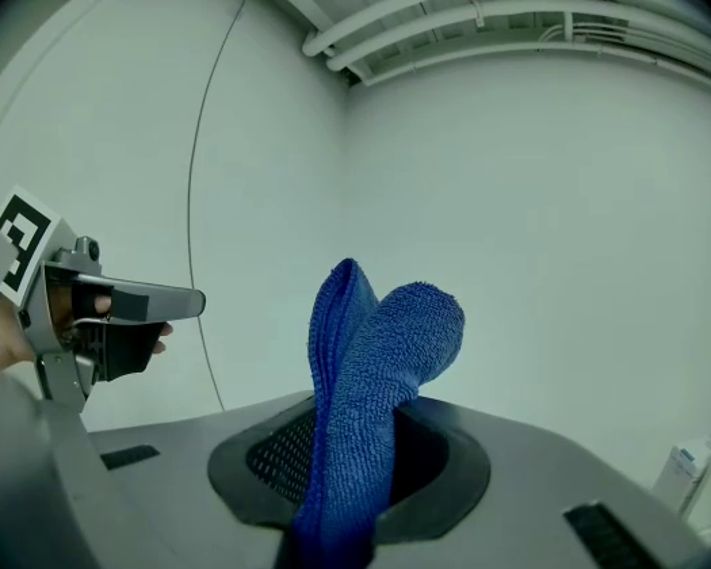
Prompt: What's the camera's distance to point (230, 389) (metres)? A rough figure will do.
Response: About 0.61 m from the camera.

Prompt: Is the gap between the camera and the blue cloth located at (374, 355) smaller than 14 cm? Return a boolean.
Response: True

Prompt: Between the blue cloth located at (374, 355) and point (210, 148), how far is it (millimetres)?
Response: About 863 mm, straight-line.

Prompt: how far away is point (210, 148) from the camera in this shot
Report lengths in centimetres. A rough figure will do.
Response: Depth: 55 cm.

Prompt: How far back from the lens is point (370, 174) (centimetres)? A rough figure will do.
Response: Approximately 114 cm.

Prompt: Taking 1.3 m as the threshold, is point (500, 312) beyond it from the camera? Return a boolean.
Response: False

